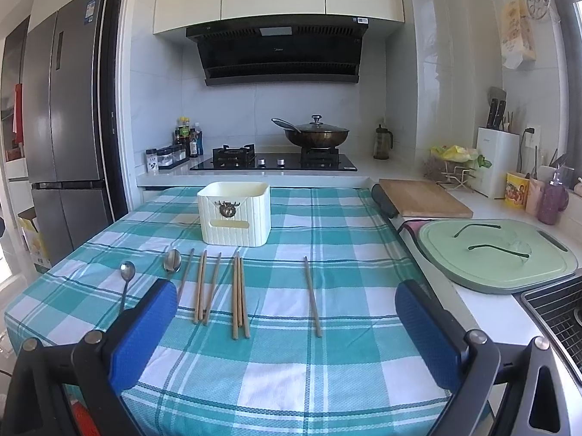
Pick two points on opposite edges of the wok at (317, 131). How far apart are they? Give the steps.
Physical size ≈ 29.9 cm
Opposite edges: (284, 131), (348, 131)
Apparent size = 348 - 284 = 64 px
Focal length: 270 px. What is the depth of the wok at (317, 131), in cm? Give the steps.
Distance = focal length * physical size / apparent size = 270 * 29.9 / 64 = 126.1 cm
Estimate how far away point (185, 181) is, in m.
1.084
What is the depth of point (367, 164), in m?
1.243
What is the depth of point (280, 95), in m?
1.486
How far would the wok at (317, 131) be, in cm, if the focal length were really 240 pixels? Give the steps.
Distance = focal length * physical size / apparent size = 240 * 29.9 / 64 = 112.1 cm
